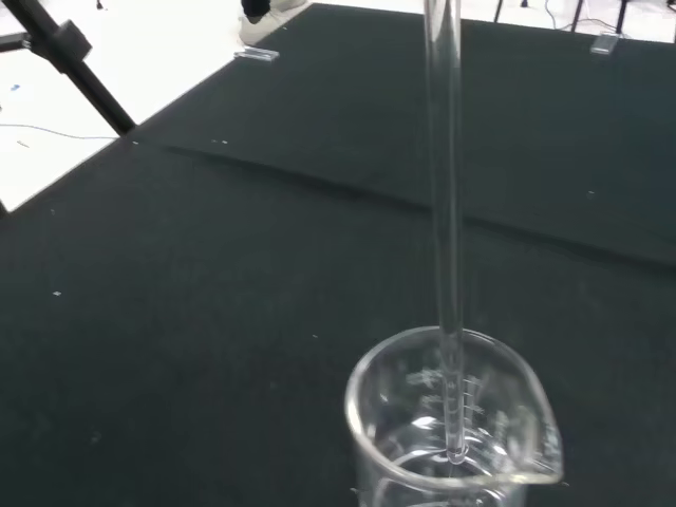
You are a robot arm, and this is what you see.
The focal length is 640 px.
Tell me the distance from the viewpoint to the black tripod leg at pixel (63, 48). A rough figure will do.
22in
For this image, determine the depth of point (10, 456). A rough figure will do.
13in
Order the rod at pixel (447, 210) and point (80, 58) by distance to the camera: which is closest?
the rod at pixel (447, 210)
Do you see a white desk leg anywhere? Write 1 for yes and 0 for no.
0
